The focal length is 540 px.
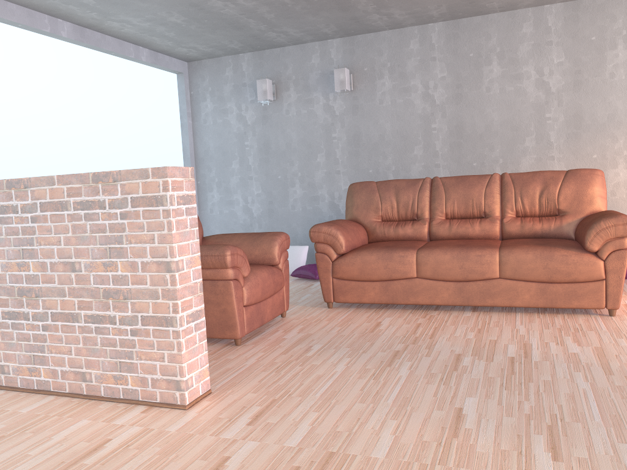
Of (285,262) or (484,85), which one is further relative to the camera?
(484,85)

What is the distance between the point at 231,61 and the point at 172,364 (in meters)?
4.55

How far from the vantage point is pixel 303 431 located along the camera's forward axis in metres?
2.10

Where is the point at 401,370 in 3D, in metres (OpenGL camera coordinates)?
(0.44, -0.68, -2.71)

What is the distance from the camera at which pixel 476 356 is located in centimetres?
286

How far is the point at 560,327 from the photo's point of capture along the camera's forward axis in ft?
10.9

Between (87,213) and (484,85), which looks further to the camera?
(484,85)

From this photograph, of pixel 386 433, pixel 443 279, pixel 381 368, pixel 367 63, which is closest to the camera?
pixel 386 433

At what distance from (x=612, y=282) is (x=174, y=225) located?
2.75m

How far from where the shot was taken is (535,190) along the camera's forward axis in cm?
421

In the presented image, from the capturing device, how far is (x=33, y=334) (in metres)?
2.65

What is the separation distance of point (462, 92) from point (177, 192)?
3794 mm

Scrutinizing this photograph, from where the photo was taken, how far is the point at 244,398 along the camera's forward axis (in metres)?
2.46

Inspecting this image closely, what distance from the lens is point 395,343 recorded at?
318cm

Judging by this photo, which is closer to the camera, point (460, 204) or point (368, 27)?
point (460, 204)

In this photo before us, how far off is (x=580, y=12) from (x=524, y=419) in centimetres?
419

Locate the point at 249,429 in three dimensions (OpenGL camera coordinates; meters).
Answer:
(-0.25, -0.77, -2.14)

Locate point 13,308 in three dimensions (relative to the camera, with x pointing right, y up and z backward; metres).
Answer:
(-1.48, -0.36, -2.68)

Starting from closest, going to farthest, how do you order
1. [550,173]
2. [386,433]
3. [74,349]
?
[386,433] < [74,349] < [550,173]

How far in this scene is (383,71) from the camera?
18.2 feet

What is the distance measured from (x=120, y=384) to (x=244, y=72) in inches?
173

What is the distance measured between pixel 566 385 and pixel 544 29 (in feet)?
12.4

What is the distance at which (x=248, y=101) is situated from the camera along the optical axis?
6.12 m
